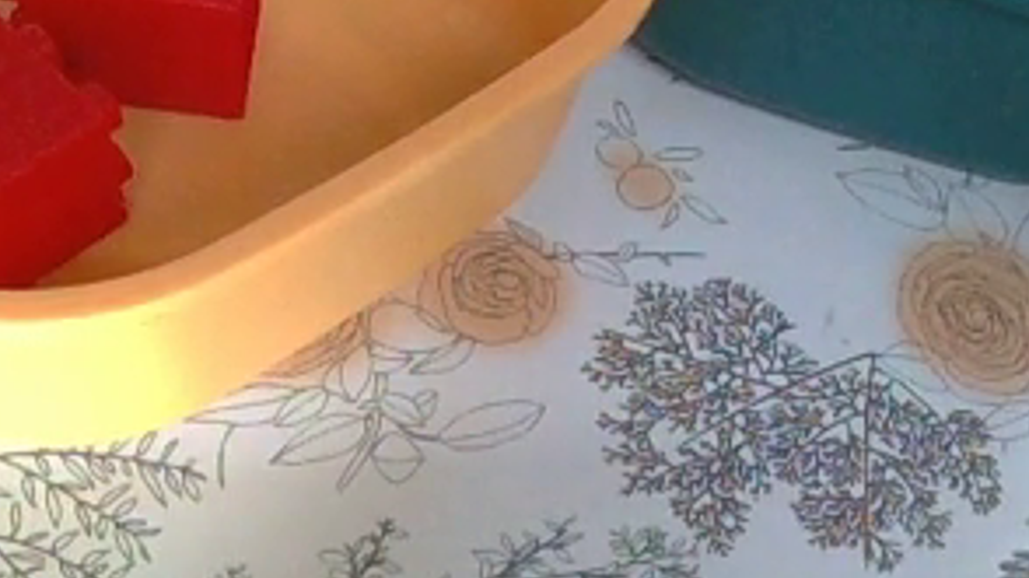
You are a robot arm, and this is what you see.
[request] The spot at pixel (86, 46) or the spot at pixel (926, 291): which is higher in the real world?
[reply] the spot at pixel (86, 46)
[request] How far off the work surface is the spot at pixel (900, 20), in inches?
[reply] 1.9 inches
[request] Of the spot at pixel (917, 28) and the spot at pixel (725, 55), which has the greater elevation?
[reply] the spot at pixel (917, 28)
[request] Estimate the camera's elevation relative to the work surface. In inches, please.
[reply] 8.9 inches
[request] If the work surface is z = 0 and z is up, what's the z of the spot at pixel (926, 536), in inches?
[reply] 0.0 inches
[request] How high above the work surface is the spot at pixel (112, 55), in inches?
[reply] 0.8 inches
